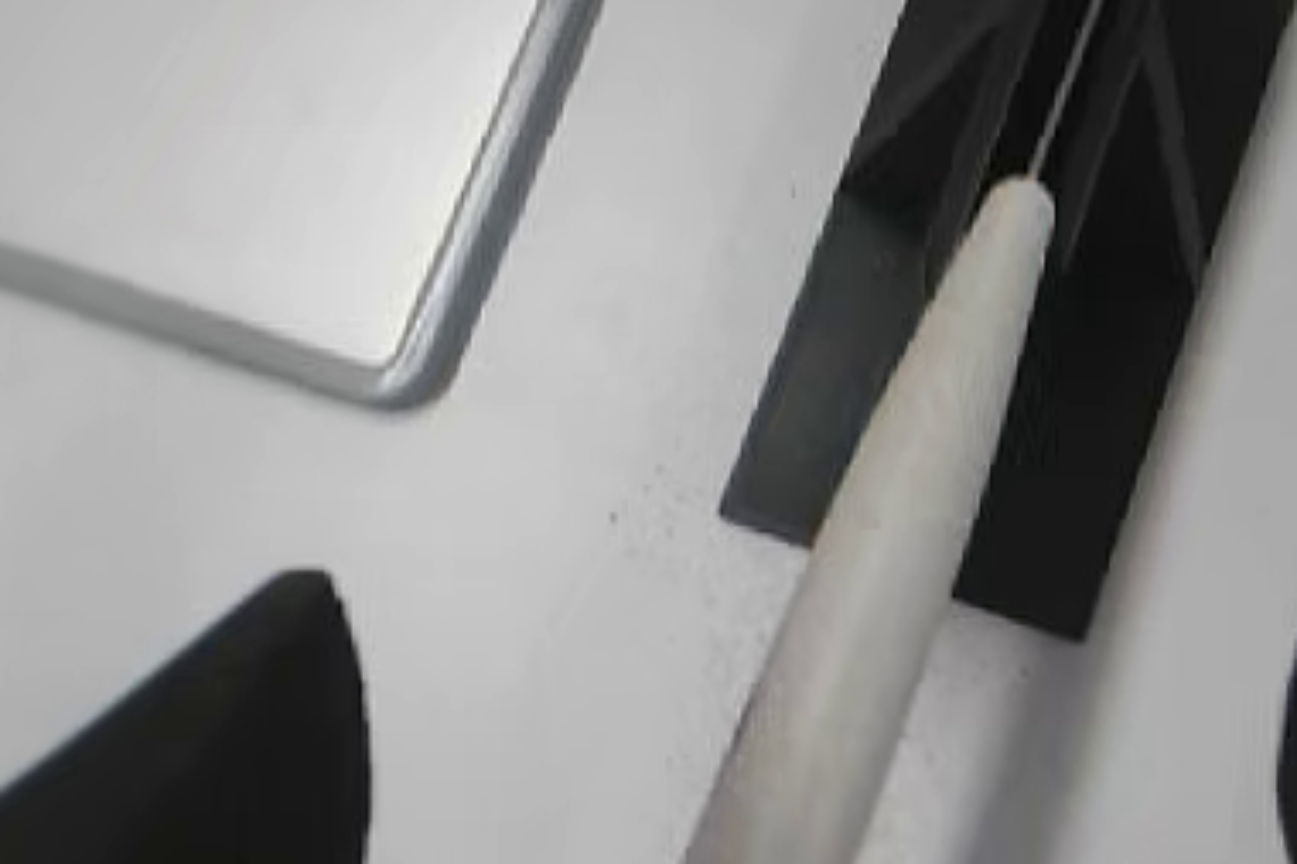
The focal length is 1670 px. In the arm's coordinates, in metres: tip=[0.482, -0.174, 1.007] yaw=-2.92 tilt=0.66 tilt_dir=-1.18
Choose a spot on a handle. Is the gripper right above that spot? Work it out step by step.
Handle: pixel (844, 722)
Spot straight below the gripper: (907, 709)
Error right in the picture ≈ -0.007 m
Error up in the picture ≈ -0.001 m
Picture right, in the arm's axes = (cos(yaw), sin(yaw)) = (cos(-2.92), sin(-2.92)) = (-0.976, -0.220)
Picture up, in the arm's axes = (-sin(yaw), cos(yaw)) = (0.220, -0.976)
Move = error right × picture right + error up × picture up = -0.007 × (-0.976, -0.220) + (-0.001) × (0.220, -0.976) = (0.007, 0.003) m
Target = tip + move = (0.482, -0.174) + (0.007, 0.003) = (0.489, -0.171) m
Distance to move = √(0.007² + 0.003²) = 0.008 m
Lined up (within 0.02 m)? 0.008 < 0.02, so yes
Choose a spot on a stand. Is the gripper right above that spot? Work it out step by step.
Stand: pixel (1117, 104)
Spot straight below the gripper: (907, 709)
Error right in the picture ≈ 0.029 m
Error up in the picture ≈ 0.079 m
Picture right, in the arm's axes = (cos(yaw), sin(yaw)) = (cos(-2.92), sin(-2.92)) = (-0.976, -0.220)
Picture up, in the arm's axes = (-sin(yaw), cos(yaw)) = (0.220, -0.976)
Move = error right × picture right + error up × picture up = 0.029 × (-0.976, -0.220) + 0.079 × (0.220, -0.976) = (-0.011, -0.083) m
Target = tip + move = (0.482, -0.174) + (-0.011, -0.083) = (0.471, -0.257) m
Distance to move = √((-0.011)² + (-0.083)²) = 0.084 m
Lined up (within 0.02 m)? 0.084 ≥ 0.02, so no
